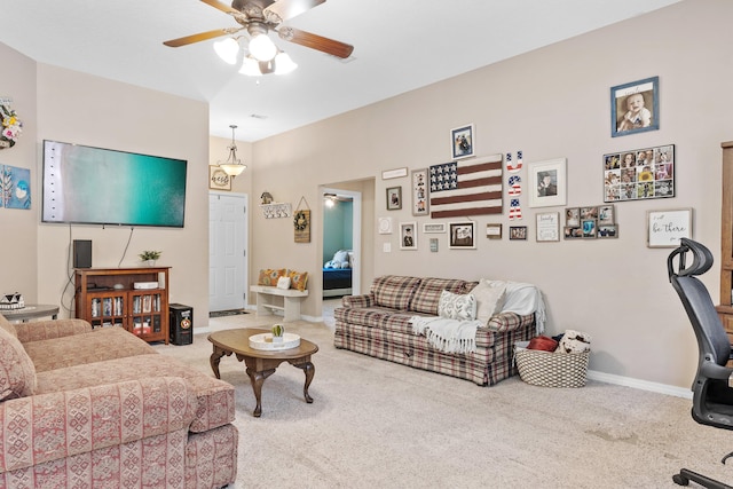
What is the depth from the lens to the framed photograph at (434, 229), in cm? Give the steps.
Edge pixels: (422, 228), (446, 228)
Physical size parallel to the image plane ≈ 27.4 cm
Apparent size = 446 − 422 = 24 px
Focal length ≈ 440 px
Distance = focal length × physical size / apparent size = 440 × 27.4 / 24 = 502.3 cm
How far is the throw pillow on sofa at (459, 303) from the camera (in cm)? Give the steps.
Edge pixels: (437, 305), (476, 305)
Physical size parallel to the image plane ≈ 36.6 cm
Apparent size = 476 − 437 = 39 px
Distance = focal length × physical size / apparent size = 440 × 36.6 / 39 = 412.9 cm
